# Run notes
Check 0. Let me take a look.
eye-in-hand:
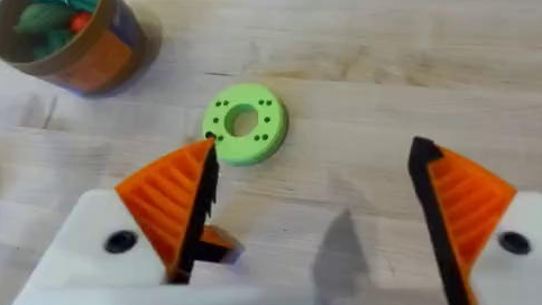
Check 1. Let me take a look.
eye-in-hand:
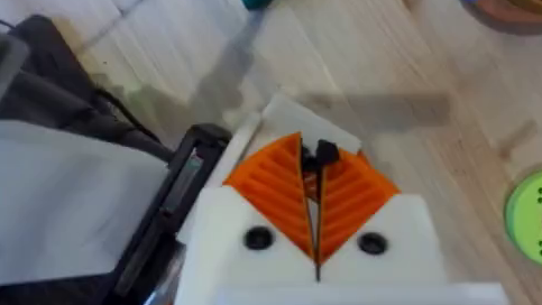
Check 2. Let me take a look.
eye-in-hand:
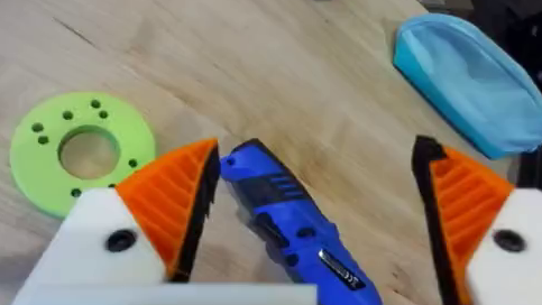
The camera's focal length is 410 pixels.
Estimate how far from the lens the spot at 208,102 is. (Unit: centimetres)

35.7 centimetres

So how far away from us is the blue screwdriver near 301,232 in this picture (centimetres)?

33.4 centimetres

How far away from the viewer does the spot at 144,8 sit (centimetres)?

34.8 centimetres

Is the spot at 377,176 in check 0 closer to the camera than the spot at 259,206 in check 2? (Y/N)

N

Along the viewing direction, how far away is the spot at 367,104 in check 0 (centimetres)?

41.5 centimetres

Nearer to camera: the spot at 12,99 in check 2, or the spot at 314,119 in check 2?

The spot at 12,99 in check 2

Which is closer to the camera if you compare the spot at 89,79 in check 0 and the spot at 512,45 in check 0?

The spot at 512,45 in check 0

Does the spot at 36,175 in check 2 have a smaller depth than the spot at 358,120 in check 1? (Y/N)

Y

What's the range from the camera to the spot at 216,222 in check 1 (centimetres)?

15.0 centimetres

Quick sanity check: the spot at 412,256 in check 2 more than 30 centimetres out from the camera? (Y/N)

Y

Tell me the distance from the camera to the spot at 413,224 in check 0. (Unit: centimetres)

36.6 centimetres

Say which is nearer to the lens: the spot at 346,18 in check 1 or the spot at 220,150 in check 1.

The spot at 220,150 in check 1

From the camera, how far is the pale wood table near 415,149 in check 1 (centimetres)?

37.6 centimetres

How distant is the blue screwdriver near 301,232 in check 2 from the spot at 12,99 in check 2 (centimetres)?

22.6 centimetres

